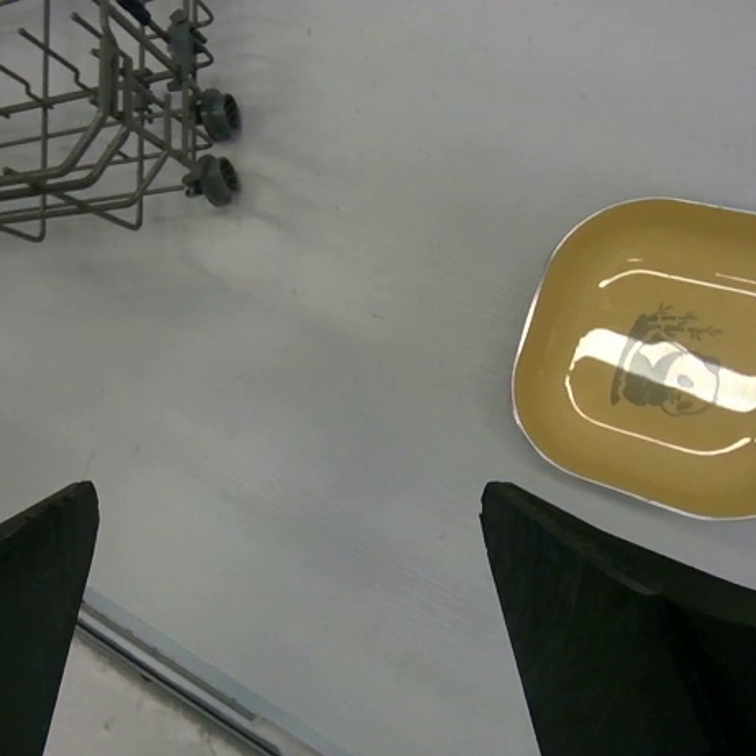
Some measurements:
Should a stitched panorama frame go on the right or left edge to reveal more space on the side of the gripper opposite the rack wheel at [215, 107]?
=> Right.
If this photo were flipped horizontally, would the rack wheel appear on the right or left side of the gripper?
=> Right.
